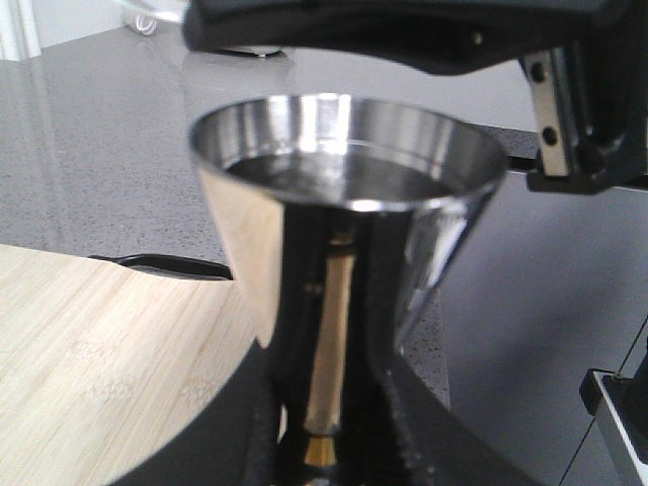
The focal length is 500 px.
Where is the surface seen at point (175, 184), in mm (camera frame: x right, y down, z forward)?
(-132, -33, 443)

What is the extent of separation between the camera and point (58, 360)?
0.234 m

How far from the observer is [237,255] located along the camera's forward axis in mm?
73

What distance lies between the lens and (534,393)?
87.8cm

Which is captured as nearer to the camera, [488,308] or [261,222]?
[261,222]

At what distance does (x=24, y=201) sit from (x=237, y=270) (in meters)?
0.386

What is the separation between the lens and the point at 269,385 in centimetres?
8.5

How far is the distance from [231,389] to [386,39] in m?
0.080

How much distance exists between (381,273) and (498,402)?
3.116 ft

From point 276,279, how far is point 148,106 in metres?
0.613

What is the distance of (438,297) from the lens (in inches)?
13.02

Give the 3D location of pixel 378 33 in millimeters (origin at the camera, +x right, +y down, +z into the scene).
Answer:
(12, -42, 111)

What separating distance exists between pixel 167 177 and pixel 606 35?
40.3 centimetres

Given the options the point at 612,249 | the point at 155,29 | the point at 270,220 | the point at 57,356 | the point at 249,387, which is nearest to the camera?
the point at 270,220

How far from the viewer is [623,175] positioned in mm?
115

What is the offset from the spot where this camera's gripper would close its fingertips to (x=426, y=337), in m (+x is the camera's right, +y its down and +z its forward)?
(0.061, 0.035, 0.180)

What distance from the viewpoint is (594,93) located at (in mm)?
112

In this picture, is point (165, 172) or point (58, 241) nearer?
point (58, 241)

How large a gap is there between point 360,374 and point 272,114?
0.050 meters

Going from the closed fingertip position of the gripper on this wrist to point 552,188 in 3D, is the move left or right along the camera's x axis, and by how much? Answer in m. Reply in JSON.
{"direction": "right", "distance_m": 0.057}

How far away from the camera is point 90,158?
1.558 ft

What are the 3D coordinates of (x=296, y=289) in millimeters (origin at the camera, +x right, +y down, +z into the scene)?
(-4, 9, 66)

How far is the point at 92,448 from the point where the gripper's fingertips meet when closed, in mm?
134

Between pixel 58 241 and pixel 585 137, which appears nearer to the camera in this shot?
pixel 585 137

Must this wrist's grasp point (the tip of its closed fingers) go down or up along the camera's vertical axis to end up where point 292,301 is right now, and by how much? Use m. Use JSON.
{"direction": "up", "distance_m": 0.022}

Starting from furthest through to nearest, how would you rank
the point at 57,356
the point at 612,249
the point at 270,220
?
the point at 612,249 > the point at 57,356 > the point at 270,220

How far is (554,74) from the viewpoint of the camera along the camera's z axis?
112mm
